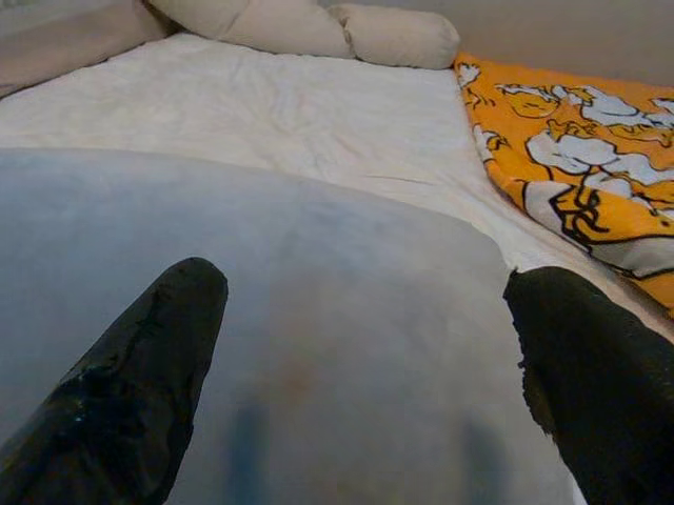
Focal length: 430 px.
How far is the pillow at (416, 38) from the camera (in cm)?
100.7
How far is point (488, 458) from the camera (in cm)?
15.1
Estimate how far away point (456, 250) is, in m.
0.22
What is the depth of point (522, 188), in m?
0.52
